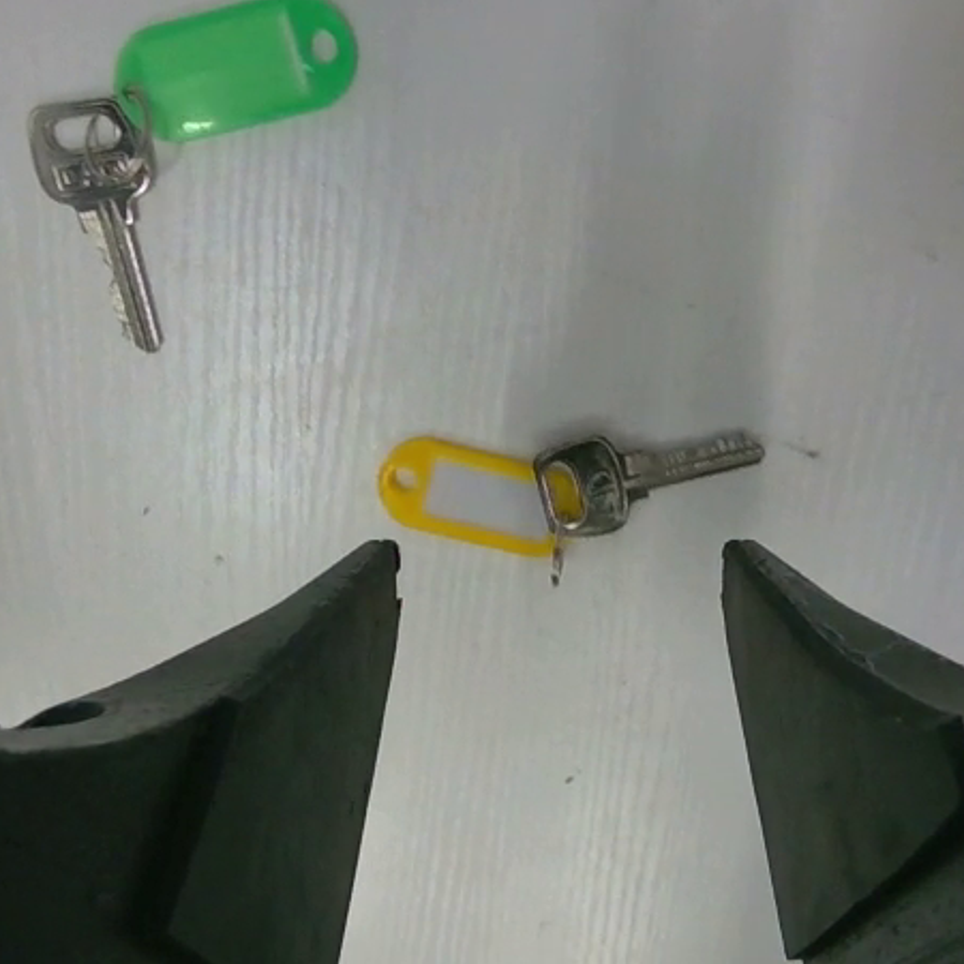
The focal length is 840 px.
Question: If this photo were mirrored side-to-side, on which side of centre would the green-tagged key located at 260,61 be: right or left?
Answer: right

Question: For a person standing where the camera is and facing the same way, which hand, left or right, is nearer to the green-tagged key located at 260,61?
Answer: left

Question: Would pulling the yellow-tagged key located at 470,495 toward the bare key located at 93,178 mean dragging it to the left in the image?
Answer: yes

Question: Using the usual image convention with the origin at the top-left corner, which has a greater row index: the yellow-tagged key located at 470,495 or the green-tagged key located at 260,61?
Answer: the yellow-tagged key

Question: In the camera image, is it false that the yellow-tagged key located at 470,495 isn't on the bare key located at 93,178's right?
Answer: yes

